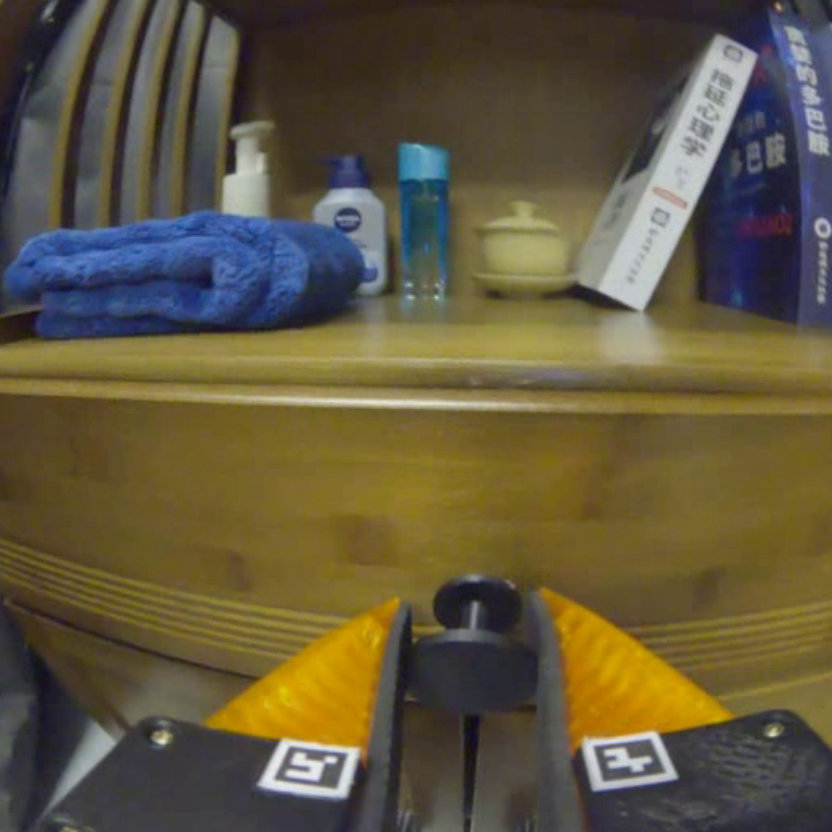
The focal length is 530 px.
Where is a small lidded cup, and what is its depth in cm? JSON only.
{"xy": [526, 242], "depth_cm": 36.1}
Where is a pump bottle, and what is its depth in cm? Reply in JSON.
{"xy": [248, 174], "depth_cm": 38.4}
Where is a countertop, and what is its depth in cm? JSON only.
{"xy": [493, 360], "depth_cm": 14.7}
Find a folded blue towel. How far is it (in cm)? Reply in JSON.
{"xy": [184, 274], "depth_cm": 20.0}
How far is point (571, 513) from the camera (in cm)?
14.7
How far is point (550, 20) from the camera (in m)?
0.392
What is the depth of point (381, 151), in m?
0.447
